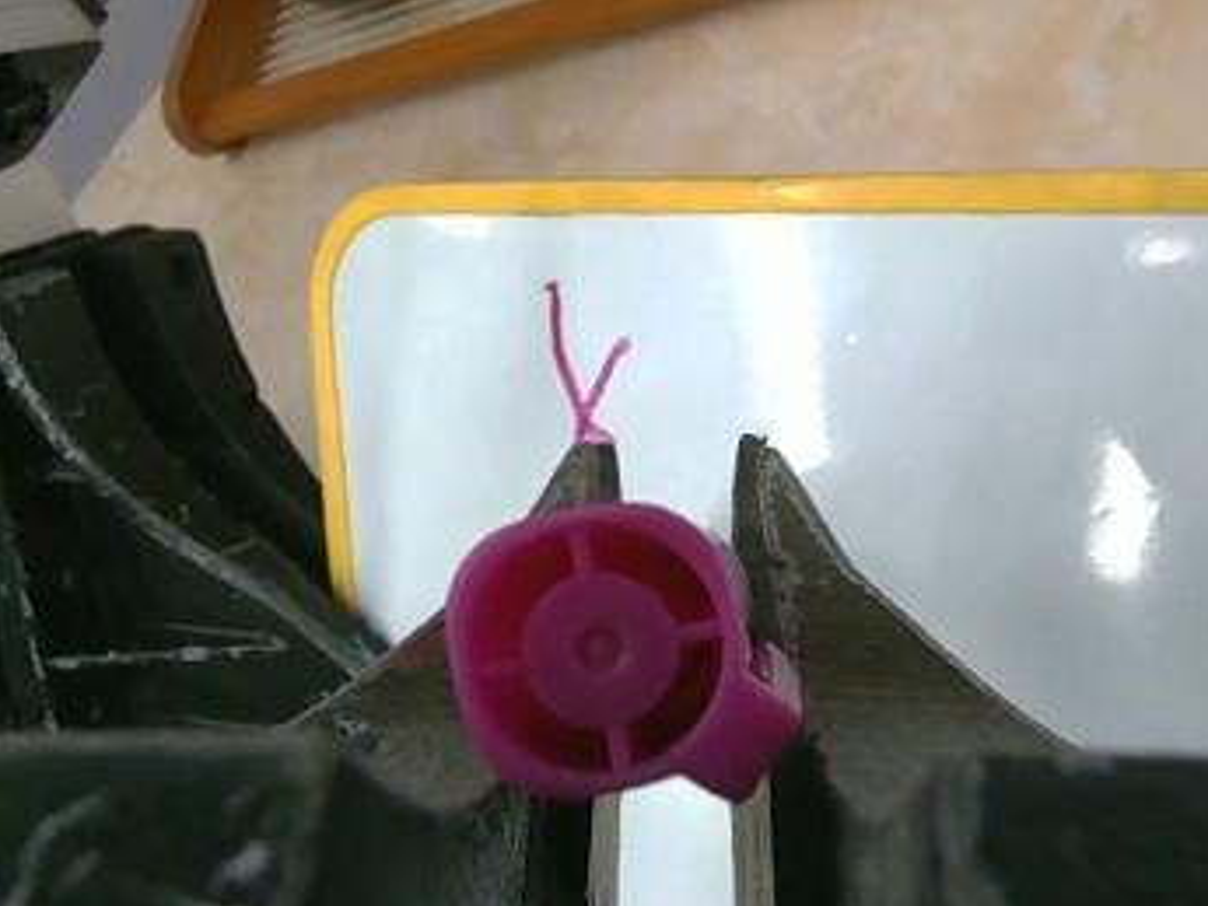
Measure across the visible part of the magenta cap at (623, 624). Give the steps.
True size ≈ 1.5 cm
Edges: (623, 505), (623, 788)
Size in pixels = 788 - 505 = 283 px
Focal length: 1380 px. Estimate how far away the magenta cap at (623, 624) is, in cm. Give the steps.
Depth = focal length * true size / size in pixels = 1380 * 1.5 / 283 = 7.3 cm
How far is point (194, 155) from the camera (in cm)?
62.8
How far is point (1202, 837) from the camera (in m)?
0.033
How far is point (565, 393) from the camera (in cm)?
24.4
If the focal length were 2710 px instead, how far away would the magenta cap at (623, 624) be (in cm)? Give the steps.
Depth = focal length * true size / size in pixels = 2710 * 1.5 / 283 = 14.4 cm
